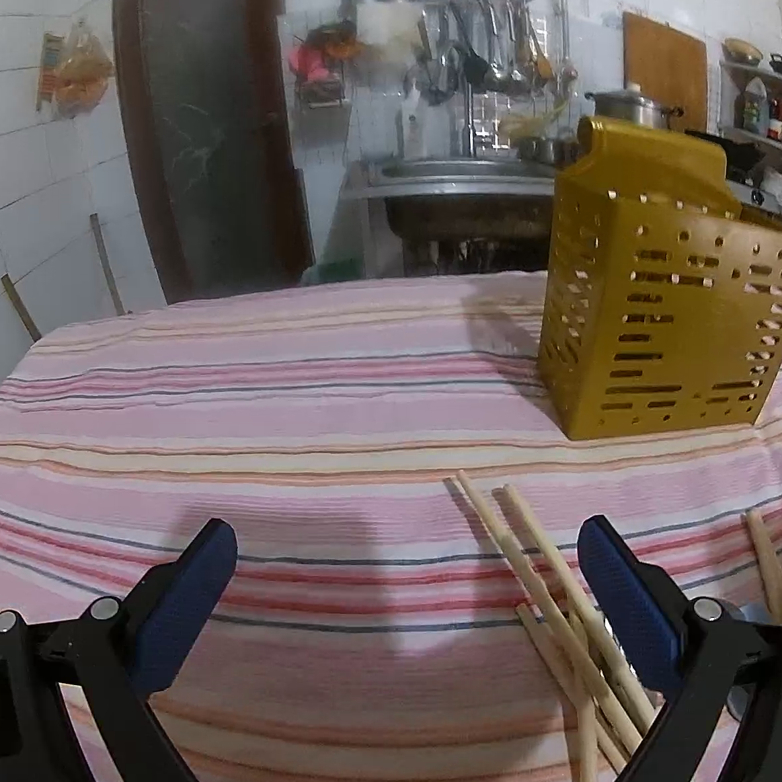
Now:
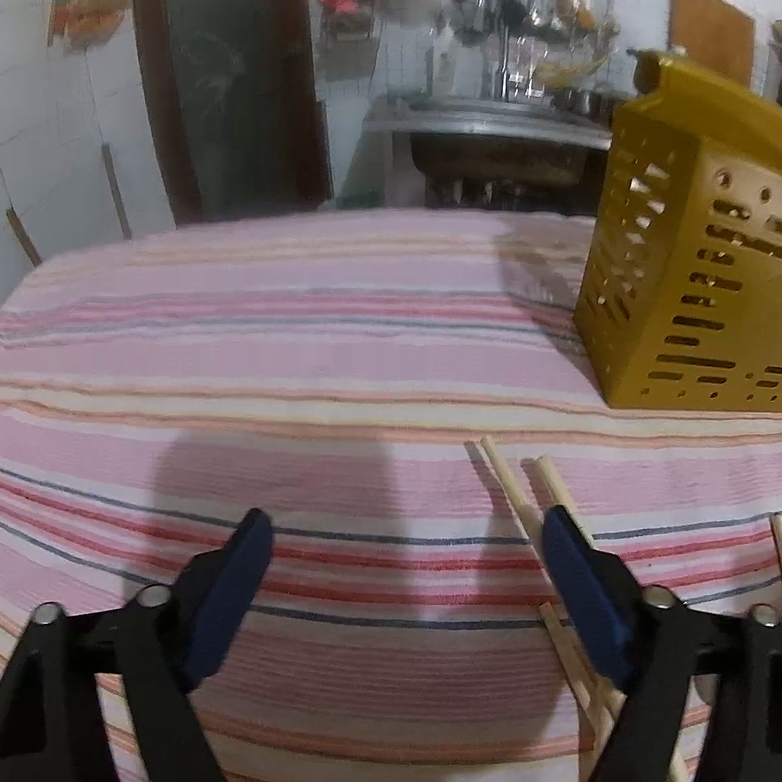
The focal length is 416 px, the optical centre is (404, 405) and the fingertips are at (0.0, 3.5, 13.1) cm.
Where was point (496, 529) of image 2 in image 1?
[474, 548]
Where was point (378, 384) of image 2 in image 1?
[367, 437]
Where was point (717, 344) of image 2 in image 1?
[660, 372]
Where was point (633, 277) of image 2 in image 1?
[577, 324]
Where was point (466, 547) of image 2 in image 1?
[449, 564]
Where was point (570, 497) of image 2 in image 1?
[536, 517]
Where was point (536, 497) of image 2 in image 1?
[507, 519]
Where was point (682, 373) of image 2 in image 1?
[632, 402]
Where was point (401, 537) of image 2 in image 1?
[393, 559]
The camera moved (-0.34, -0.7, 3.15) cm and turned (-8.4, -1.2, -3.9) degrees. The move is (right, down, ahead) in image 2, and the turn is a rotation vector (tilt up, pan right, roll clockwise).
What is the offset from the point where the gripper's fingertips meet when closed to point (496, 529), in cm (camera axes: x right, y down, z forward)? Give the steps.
Same point in image 1: (474, 548)
Lens distortion: small
Corrected for the turn = (474, 548) rotated by (8.4, 1.2, 3.9) degrees = (473, 488)
Shift in y = 488 - 529 = -41 px
Pixels from centre = 488 - 405 = 83 px
Depth = (focal length · move down - pixels from centre · move ahead) / shift = (416 · (-0.7) - 83 · 3.15) / (-41) = (-291.2 - 261.45) / (-41) = -552.65 / (-41) = 13.5 cm
Right of the camera ≈ 3.1 cm
Down from the camera ≈ 4.2 cm
Offset = (right, down, depth) - fingertips = (3.1, 4.2, 13.5) - (0.0, 3.5, 13.1) = (3.1, 0.7, 0.4) cm
If I closed now, would that point be between the fingertips? maybe
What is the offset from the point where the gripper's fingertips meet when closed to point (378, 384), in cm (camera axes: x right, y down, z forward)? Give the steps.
Same point in image 1: (367, 437)
Lens distortion: small
Corrected for the turn = (367, 437) rotated by (8.4, 1.2, 3.9) degrees = (376, 374)
Shift in y = 374 - 384 = -10 px
Pixels from centre = 374 - 405 = -31 px
Depth = (focal length · move down - pixels from centre · move ahead) / shift = (416 · (-0.7) - (-31) · 3.15) / (-10) = (-291.2 - (-97.65)) / (-10) = -193.55 / (-10) = 19.4 cm
Right of the camera = (x - centre x) · depth / focal length = (378 - 404) · 19.4 / 416 = -1.2 cm
Down from the camera = (y - centre y) · depth / focal length = (384 - 405) · 19.4 / 416 = -1.0 cm
Offset = (right, down, depth) - fingertips = (-1.2, -1.0, 19.4) - (0.0, 3.5, 13.1) = (-1.2, -4.5, 6.3) cm
If I closed now, would that point be between the fingertips? no
